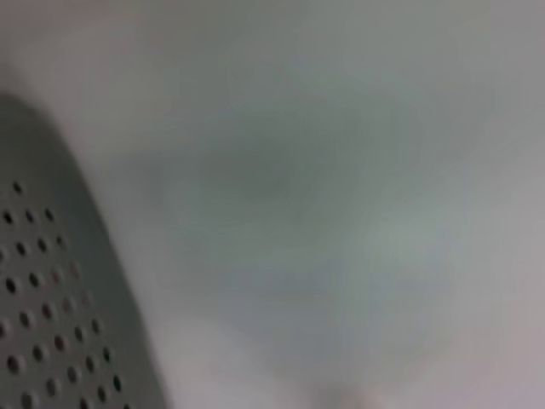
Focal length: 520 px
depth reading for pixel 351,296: 195 mm.
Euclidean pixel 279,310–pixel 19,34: 154 mm.
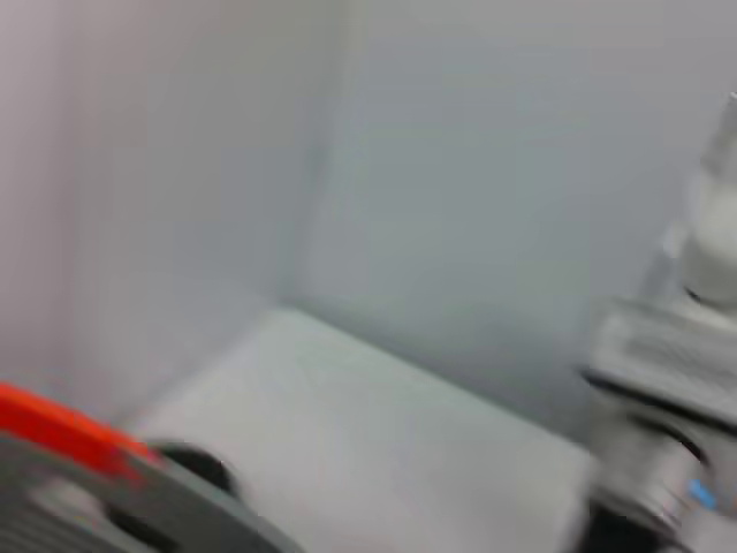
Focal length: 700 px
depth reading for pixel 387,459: 674 mm.
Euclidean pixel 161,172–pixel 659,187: 471 mm.
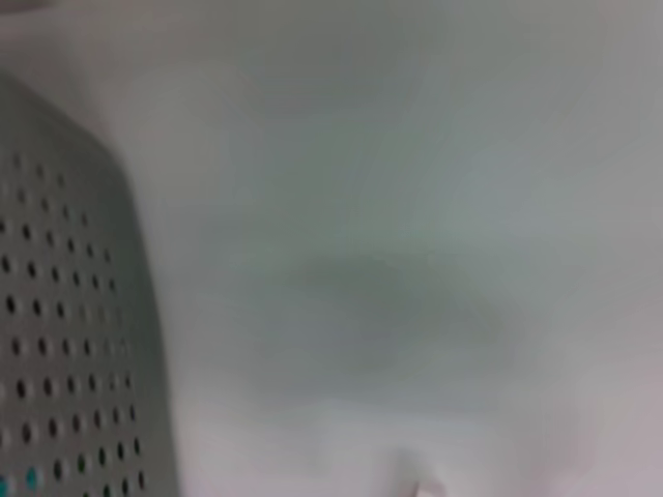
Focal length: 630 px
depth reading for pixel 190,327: 236 mm.
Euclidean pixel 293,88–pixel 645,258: 138 mm.
